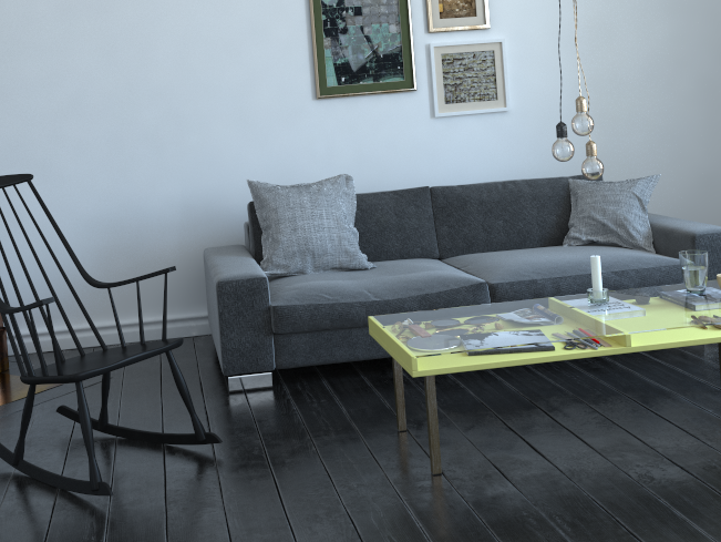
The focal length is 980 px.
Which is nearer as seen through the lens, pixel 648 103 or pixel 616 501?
pixel 616 501

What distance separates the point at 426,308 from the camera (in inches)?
169

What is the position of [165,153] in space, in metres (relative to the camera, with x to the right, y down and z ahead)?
(-1.04, -0.62, 5.10)

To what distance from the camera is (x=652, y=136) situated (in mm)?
5668

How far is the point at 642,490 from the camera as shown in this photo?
120 inches

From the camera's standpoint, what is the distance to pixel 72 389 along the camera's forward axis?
14.4ft

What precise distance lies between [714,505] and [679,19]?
3.49 metres

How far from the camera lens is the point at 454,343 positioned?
11.2 metres

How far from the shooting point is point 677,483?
10.1 feet

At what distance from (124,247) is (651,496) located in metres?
3.07

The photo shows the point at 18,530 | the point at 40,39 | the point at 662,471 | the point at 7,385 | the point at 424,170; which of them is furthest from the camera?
the point at 424,170

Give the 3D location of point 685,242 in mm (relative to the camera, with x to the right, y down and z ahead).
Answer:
(1469, -142, 4605)

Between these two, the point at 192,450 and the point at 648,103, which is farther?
the point at 648,103

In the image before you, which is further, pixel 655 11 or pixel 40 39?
pixel 655 11

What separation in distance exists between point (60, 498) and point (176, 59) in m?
2.61

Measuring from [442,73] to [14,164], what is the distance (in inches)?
92.7

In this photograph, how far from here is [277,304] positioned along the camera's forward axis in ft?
13.7

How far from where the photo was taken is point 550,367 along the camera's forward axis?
14.2 feet

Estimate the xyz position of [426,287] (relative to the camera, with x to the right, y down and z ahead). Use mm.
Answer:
(285, 66, 4326)

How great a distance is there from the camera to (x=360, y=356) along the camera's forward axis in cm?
429

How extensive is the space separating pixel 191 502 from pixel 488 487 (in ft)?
2.97

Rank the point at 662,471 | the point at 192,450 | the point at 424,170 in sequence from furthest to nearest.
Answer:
the point at 424,170
the point at 192,450
the point at 662,471

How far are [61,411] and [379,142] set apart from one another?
91.8 inches
